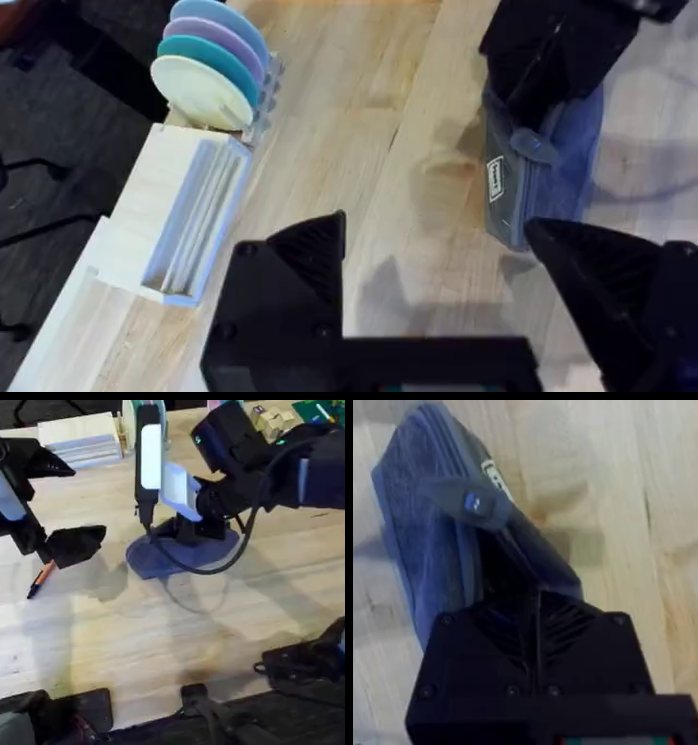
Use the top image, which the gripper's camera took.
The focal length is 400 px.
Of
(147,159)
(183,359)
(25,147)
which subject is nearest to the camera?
(183,359)

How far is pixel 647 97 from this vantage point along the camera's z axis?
0.366m

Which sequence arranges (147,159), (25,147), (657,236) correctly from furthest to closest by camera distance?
(25,147) > (147,159) > (657,236)

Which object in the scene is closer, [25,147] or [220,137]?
[220,137]

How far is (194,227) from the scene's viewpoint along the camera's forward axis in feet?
1.435

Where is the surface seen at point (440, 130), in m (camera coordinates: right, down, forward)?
(0.098, -0.072, 0.415)

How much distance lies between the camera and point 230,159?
45.5 cm

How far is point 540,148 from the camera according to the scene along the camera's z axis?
28.2 centimetres

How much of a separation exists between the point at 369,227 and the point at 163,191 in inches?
8.95

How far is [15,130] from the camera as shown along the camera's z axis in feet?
7.035

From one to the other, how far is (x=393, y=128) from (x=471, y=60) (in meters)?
0.113

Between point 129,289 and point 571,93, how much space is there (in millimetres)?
429

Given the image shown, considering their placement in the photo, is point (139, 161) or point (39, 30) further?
point (39, 30)

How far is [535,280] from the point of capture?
34.1 centimetres

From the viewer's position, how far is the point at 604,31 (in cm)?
24.4

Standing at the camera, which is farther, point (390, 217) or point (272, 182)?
point (272, 182)

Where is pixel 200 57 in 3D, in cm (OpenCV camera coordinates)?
(-14.9, -14.7, 40.6)

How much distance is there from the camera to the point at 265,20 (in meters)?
0.551

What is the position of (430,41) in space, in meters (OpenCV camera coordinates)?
(0.097, -0.182, 0.456)

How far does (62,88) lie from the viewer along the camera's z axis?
7.055ft

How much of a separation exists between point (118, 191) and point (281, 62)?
155.3 centimetres

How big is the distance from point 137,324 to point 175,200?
150mm

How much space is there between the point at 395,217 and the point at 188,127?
27.7 cm
